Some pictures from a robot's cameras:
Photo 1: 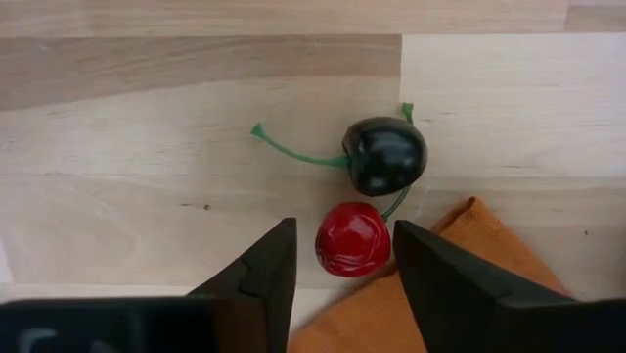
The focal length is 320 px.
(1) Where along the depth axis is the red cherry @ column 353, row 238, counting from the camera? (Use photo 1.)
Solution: ~10.0 centimetres
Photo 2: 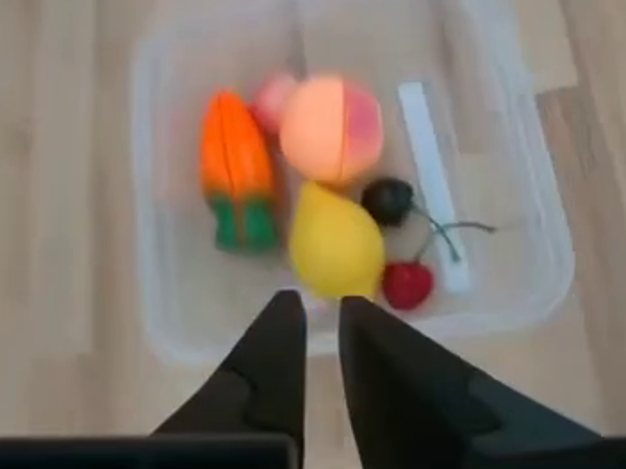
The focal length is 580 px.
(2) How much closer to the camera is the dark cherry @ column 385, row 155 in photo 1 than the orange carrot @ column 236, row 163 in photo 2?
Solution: 19.5 centimetres
